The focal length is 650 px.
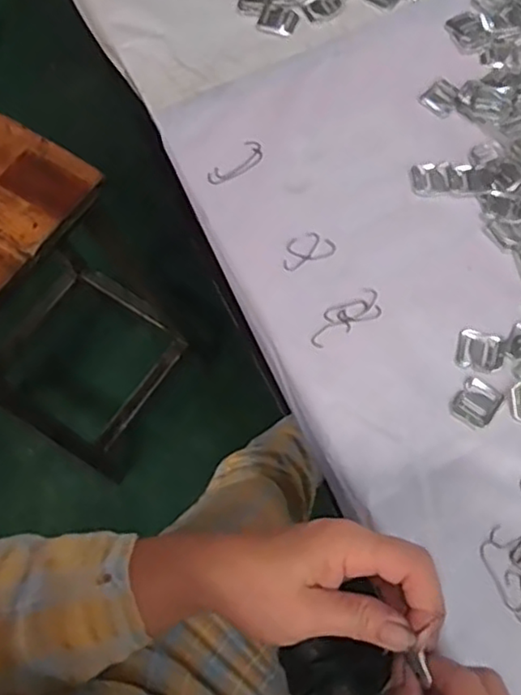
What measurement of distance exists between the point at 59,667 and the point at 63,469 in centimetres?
95.4

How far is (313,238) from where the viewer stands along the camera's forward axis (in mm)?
524

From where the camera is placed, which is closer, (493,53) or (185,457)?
(493,53)

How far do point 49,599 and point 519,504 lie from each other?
29.8 centimetres

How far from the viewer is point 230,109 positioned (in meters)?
0.583

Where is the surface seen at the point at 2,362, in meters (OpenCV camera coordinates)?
(-0.487, 0.027, 1.299)

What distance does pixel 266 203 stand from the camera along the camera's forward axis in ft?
1.787

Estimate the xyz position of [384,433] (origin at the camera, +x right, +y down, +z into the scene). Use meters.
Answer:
(0.091, 0.063, 0.466)

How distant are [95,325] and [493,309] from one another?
3.455 ft

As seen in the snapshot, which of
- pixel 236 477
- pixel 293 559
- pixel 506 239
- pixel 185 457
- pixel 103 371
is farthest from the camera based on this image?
pixel 103 371

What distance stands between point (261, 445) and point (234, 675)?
1.325 feet

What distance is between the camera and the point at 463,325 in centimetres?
48.3

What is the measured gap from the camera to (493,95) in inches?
21.42

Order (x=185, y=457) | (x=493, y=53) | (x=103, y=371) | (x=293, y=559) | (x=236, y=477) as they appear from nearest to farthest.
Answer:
(x=293, y=559)
(x=493, y=53)
(x=236, y=477)
(x=185, y=457)
(x=103, y=371)

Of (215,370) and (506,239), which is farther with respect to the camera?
(215,370)

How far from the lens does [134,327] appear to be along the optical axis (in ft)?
4.600

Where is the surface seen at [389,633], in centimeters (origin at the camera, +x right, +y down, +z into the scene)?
(6.4, 14.1, 31.5)

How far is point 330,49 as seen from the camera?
0.593 metres

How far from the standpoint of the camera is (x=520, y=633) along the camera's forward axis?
15.85 inches

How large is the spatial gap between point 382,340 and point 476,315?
0.075 meters

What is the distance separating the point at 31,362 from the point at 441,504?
1072 millimetres

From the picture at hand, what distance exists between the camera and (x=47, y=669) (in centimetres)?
34.5

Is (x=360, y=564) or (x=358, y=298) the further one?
(x=358, y=298)
